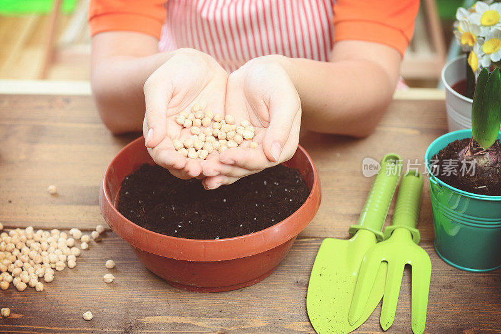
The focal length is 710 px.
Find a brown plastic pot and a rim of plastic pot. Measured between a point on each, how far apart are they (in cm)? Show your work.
Brown plastic pot: pixel (206, 253), depth ≈ 75.0 cm
Rim of plastic pot: pixel (212, 245), depth ≈ 74.8 cm
Offset across the image ≈ 1.1 cm
Depth offset = 75.0 - 74.8 = 0.2 cm
Distance = √(offset across the image² + depth offset²) = √(1.1² + 0.2²) = 1.1 cm
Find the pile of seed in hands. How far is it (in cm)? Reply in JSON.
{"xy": [211, 133], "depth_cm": 85.8}
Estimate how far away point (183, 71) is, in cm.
84.6
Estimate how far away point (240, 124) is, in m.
0.866
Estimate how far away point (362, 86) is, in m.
0.978
